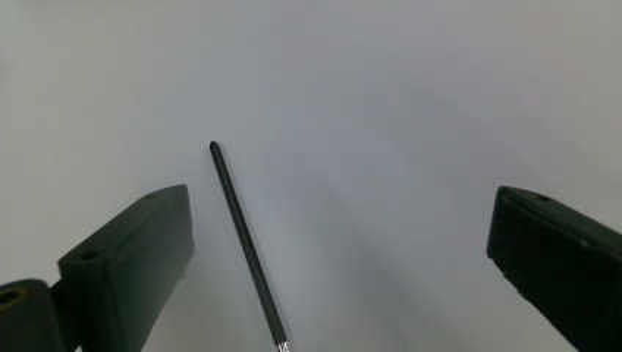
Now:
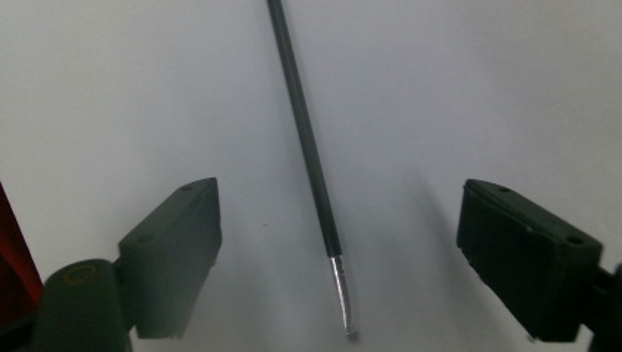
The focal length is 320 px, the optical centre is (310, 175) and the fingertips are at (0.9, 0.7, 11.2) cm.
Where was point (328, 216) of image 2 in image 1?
[268, 300]
